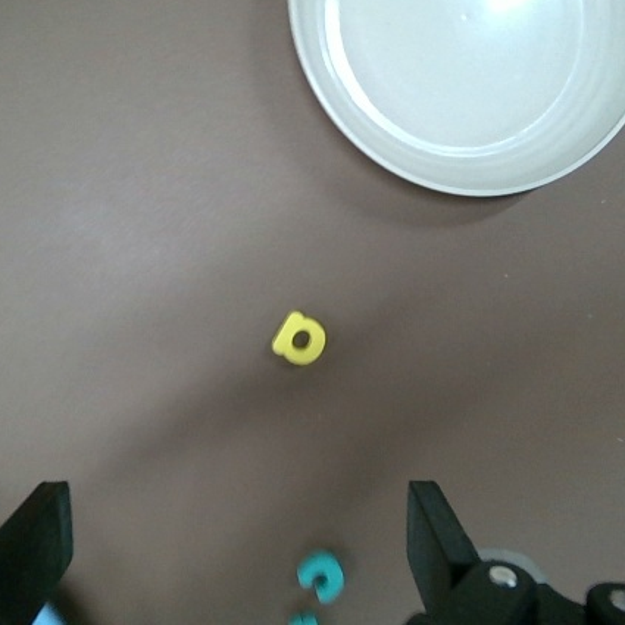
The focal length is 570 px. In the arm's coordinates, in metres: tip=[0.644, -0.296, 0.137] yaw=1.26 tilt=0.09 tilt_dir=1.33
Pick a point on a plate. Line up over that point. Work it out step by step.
Plate: pixel (480, 52)
Spot straight below the gripper: (232, 370)
Gap right in the picture ≈ 0.142 m
Gap up in the picture ≈ 0.174 m
Picture right, in the arm's axes = (cos(yaw), sin(yaw)) = (cos(1.26), sin(1.26)) = (0.306, 0.952)
Picture up, in the arm's axes = (-sin(yaw), cos(yaw)) = (-0.952, 0.306)
Move = gap right × picture right + gap up × picture up = 0.142 × (0.306, 0.952) + 0.174 × (-0.952, 0.306) = (-0.122, 0.188) m
Goal = tip + move = (0.644, -0.296) + (-0.122, 0.188) = (0.522, -0.108) m
Distance to move = √((-0.122)² + 0.188²) = 0.224 m
Lined up before the move (within 0.02 m)? 0.224 ≥ 0.02, so no
